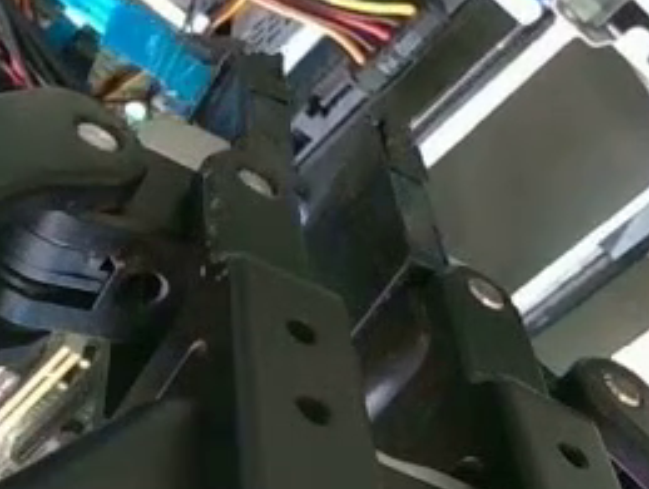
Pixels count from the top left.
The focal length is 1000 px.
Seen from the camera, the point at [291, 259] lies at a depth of 4.3 in.
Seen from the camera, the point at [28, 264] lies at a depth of 4.1 in.
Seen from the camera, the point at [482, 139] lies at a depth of 13.6 in.
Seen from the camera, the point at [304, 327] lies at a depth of 3.6 in.
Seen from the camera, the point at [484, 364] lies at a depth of 4.4 in.
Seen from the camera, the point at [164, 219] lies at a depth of 4.5 in.
